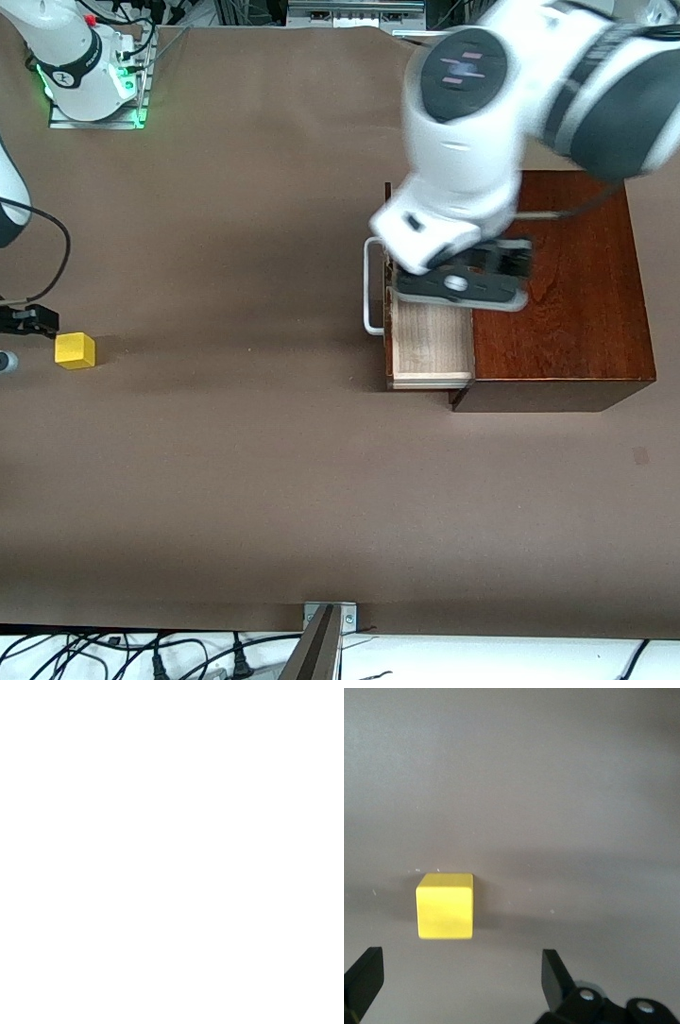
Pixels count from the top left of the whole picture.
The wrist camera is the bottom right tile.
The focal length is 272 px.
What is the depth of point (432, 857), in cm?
28.3
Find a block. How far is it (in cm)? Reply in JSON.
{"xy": [445, 906], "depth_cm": 24.4}
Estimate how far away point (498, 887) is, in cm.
29.0
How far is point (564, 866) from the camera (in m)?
0.285
